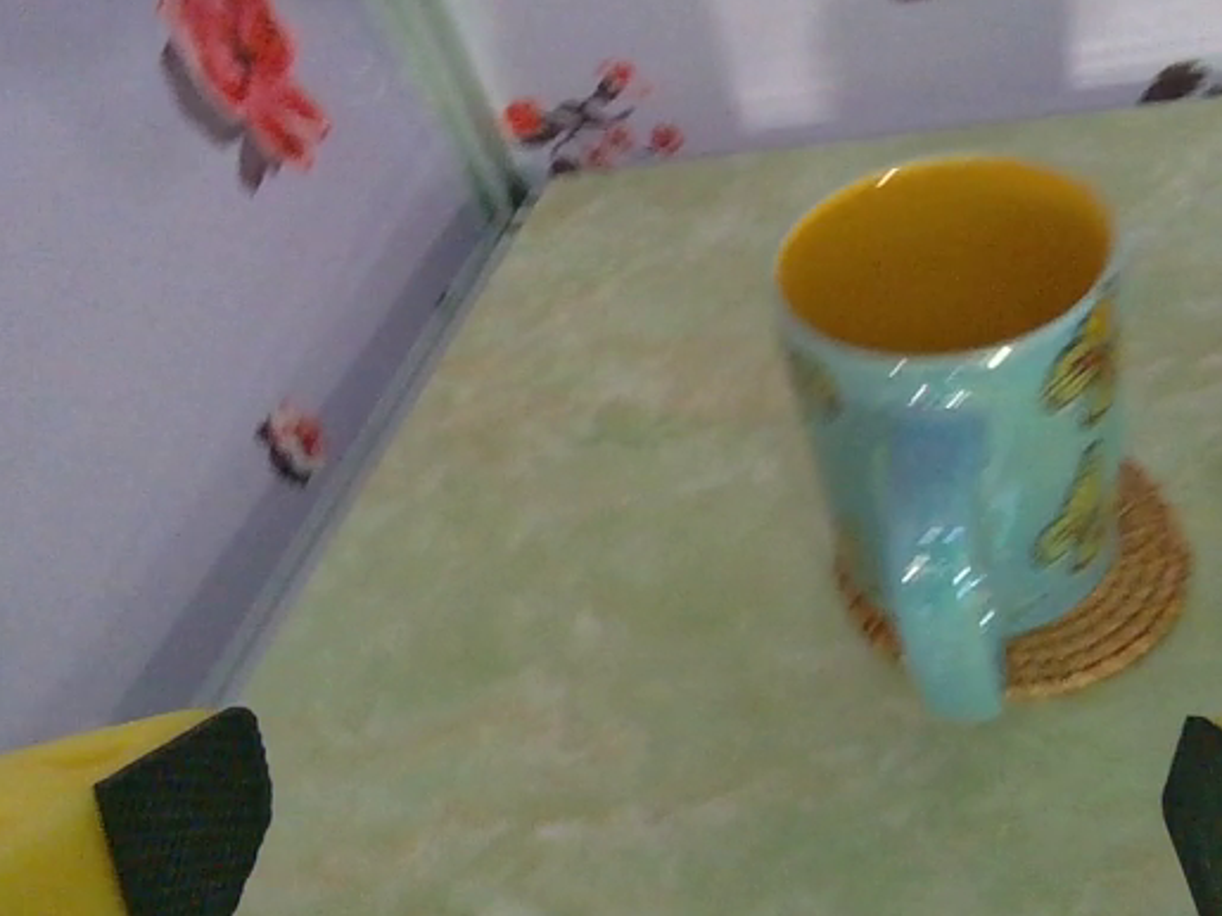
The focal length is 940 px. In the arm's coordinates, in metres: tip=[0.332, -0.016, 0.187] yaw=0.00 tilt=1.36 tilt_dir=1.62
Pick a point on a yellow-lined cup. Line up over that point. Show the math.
Yellow-lined cup: pixel (955, 399)
Spot straight below the gripper: below the image
Gap right in the image ~ 0.038 m
Gap up in the image ~ 0.097 m
Image right, in the arm's axes = (cos(yaw), sin(yaw)) = (cos(0.00), sin(0.00)) = (1.000, 0.000)
Image up, in the arm's axes = (-sin(yaw), cos(yaw)) = (0.000, 1.000)
Move = gap right * image right + gap up * image up = 0.038 * (1.000, 0.000) + 0.097 * (0.000, 1.000) = (0.038, 0.097) m
New position = tip + move = (0.332, -0.016) + (0.038, 0.097) = (0.370, 0.081) m
Length of the move = sqrt(0.038**2 + 0.097**2) = 0.104 m
Lined up already (within 0.02 m)? 0.104 >= 0.02, so no
